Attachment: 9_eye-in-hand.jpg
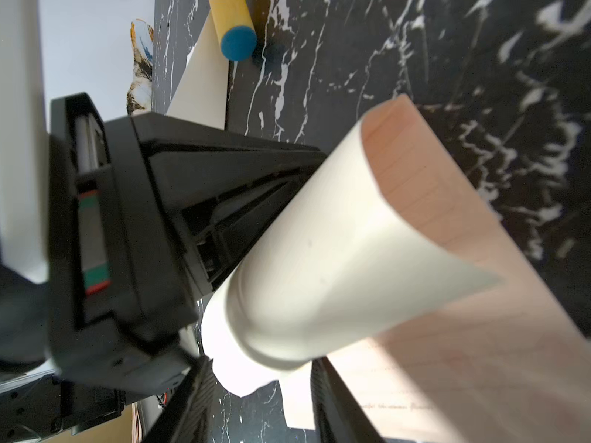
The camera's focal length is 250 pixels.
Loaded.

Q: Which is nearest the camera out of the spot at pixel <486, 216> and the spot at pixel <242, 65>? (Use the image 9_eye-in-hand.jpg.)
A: the spot at pixel <486, 216>
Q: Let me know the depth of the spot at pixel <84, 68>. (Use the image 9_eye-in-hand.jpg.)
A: about 414 millimetres
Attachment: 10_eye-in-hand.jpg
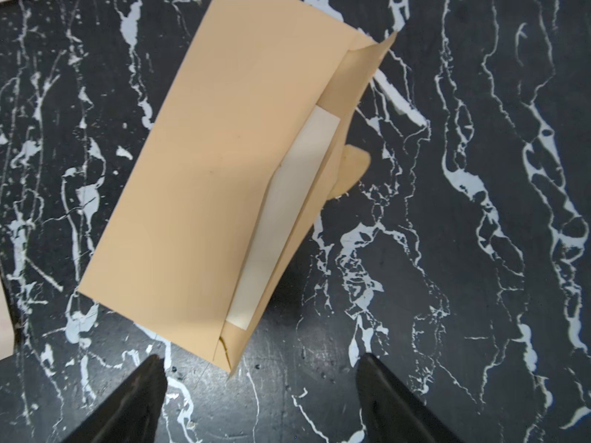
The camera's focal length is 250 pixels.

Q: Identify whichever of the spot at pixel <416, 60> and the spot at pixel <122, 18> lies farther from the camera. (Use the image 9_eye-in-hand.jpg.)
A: the spot at pixel <122, 18>
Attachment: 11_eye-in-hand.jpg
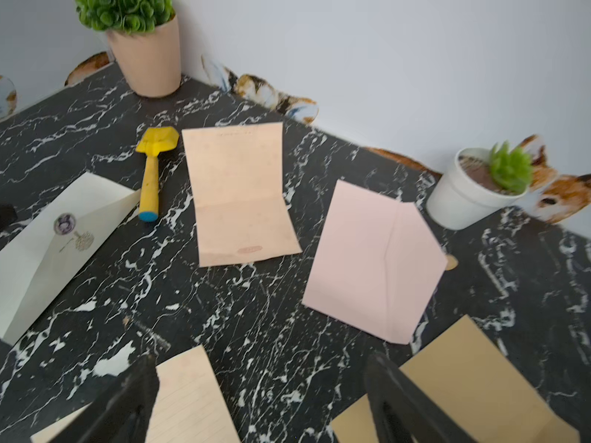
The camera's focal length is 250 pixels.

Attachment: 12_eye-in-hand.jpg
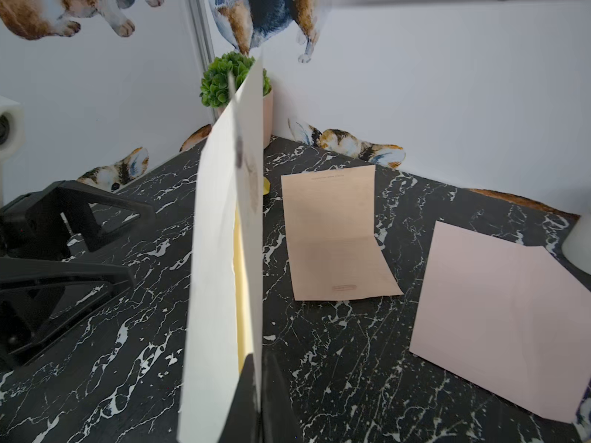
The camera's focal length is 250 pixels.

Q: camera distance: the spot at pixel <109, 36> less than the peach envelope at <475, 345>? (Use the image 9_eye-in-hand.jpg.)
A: no
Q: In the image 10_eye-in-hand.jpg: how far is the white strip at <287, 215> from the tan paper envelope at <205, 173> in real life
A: about 58 millimetres
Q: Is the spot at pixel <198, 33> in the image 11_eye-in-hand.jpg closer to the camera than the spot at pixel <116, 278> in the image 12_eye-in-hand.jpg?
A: no
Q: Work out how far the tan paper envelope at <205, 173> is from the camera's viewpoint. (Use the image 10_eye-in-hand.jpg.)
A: about 153 millimetres
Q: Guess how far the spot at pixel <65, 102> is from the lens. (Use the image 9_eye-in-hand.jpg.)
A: about 74 millimetres
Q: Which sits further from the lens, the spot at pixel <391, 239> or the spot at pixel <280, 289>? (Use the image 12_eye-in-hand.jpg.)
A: the spot at pixel <391, 239>
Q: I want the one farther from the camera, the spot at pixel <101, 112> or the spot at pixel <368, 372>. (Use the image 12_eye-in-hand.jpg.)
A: the spot at pixel <101, 112>
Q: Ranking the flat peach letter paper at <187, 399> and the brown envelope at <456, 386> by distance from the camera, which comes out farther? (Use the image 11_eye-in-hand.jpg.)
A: the brown envelope
